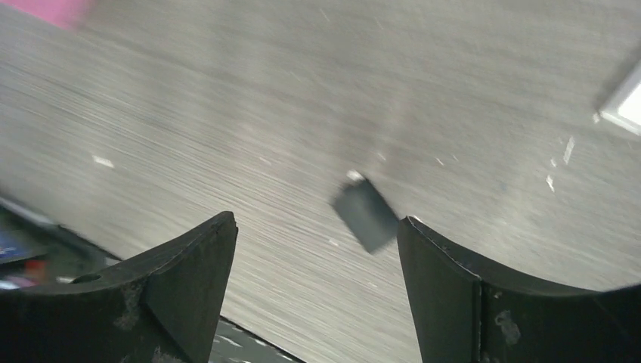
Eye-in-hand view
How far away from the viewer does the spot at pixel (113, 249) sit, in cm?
It's roughly 36.9 cm from the lens.
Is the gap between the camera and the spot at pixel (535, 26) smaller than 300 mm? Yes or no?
yes
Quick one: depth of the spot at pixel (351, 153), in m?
0.270 m from the camera.
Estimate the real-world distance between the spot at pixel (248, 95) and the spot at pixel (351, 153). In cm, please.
~10.6 cm
